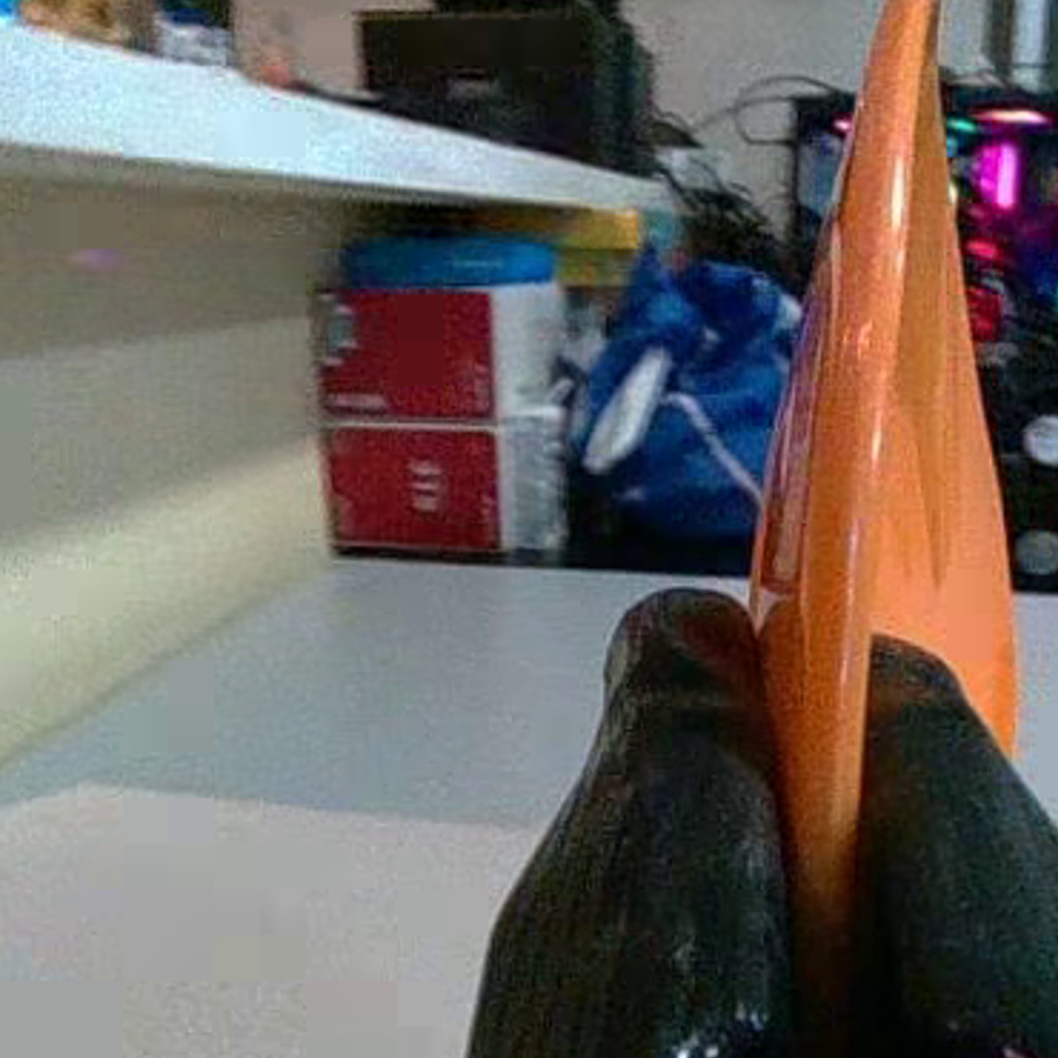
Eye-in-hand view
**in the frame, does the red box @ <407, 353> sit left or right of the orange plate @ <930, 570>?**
Left

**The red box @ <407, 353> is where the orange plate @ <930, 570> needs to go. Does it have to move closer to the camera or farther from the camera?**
Farther

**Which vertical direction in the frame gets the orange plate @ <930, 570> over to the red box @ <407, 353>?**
Up

